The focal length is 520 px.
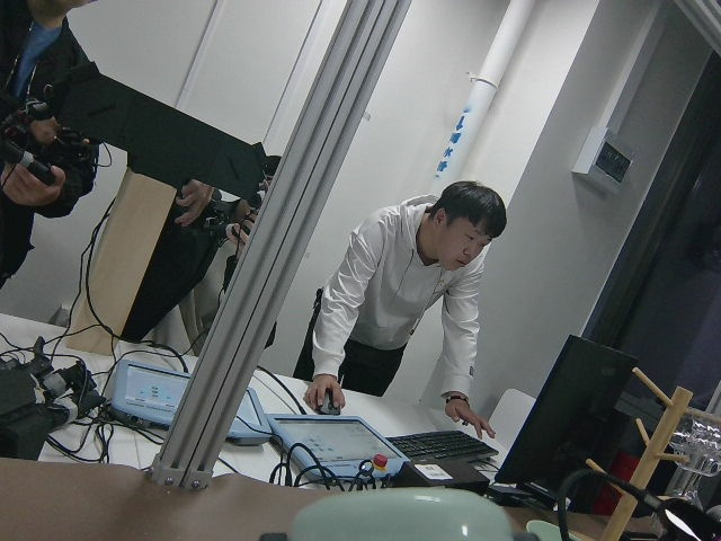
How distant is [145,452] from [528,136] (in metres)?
2.18

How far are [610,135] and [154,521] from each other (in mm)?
2587

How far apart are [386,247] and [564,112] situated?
54.84 inches

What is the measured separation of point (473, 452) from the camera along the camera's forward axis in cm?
140.4

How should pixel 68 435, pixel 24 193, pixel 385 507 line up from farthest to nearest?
pixel 24 193 → pixel 68 435 → pixel 385 507

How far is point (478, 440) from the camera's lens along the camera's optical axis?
155.8cm

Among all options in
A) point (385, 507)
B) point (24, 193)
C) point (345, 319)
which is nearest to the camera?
point (385, 507)

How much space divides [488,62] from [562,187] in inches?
28.25

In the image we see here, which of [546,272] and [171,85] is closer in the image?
[171,85]

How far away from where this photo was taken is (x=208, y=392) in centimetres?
60.9

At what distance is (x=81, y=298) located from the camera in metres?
1.11

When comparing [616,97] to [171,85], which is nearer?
[171,85]

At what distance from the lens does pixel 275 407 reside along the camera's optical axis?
4.048 ft

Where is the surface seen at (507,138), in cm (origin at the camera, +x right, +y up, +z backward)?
(71.7, 66.4, -256.8)

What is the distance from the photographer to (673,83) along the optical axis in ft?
9.10

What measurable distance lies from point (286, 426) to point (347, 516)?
37.75 inches

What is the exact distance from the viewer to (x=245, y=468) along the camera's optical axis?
92.9 centimetres

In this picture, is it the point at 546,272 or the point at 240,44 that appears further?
the point at 546,272

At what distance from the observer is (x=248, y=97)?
244.0 cm

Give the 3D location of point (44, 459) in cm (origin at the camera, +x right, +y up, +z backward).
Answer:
(-44.3, -26.0, -73.0)

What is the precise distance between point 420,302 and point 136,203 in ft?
3.08

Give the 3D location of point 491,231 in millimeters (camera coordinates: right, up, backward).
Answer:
(353, 113, -1416)

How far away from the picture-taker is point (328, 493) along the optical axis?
30.27 inches
